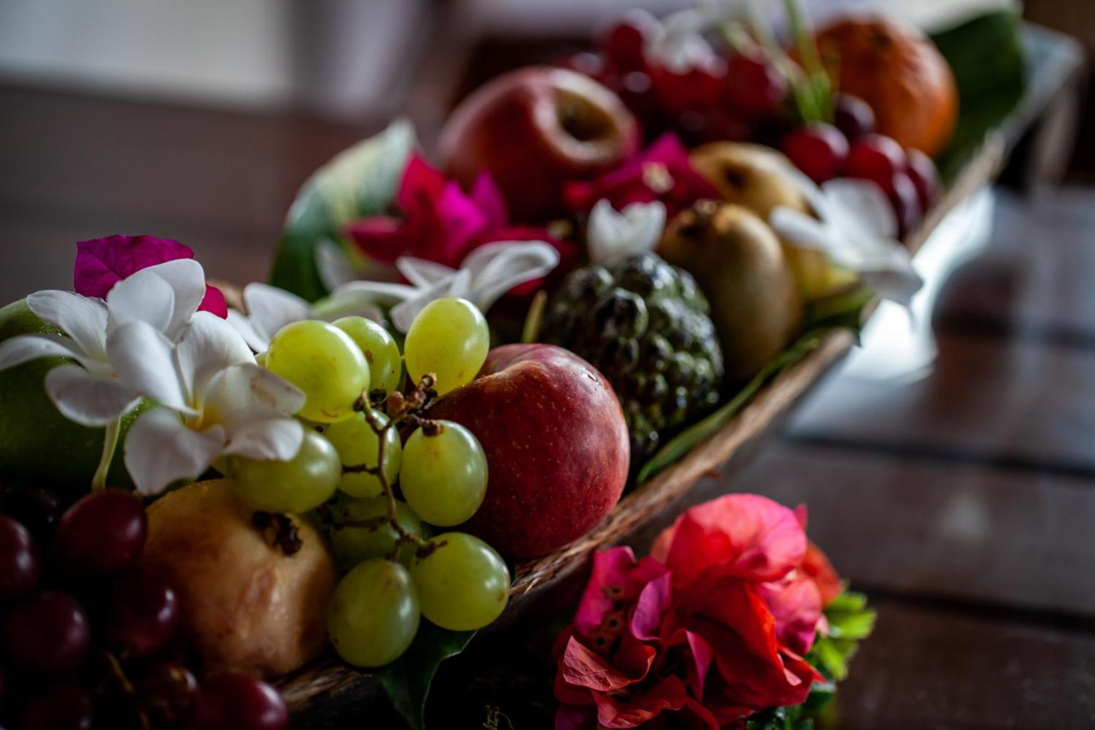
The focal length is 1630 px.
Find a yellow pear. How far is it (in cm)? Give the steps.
Pixel: (737, 281)
Opposite edges: (700, 202), (772, 356)
Size in the image = √((772 - 700)² + (356 - 202)²) = 170 px
Physical size ≈ 6.8 cm
Distance from the camera = focal length · physical size / size in the image = 1630 · 6.8 / 170 = 65.2 cm
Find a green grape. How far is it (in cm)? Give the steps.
Pixel: (289, 477)
Opposite edges: (235, 490), (340, 466)
Size in the image = √((340 - 235)² + (490 - 466)²) = 108 px
Physical size ≈ 2.8 cm
Distance from the camera = focal length · physical size / size in the image = 1630 · 2.8 / 108 = 42.3 cm
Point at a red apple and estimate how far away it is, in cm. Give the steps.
Pixel: (541, 446)
Opposite edges: (530, 345), (554, 549)
Size in the image = √((554 - 530)² + (549 - 345)²) = 205 px
Physical size ≈ 6.1 cm
Distance from the camera = focal length · physical size / size in the image = 1630 · 6.1 / 205 = 48.5 cm
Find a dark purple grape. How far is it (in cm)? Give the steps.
Pixel: (142, 613)
Opposite edges: (131, 657), (151, 570)
Size in the image = √((151 - 131)² + (657 - 570)²) = 89 px
Physical size ≈ 2.3 cm
Distance from the camera = focal length · physical size / size in the image = 1630 · 2.3 / 89 = 42.1 cm
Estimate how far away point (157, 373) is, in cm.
42.0
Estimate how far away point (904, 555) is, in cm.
64.0
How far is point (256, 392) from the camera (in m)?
0.433
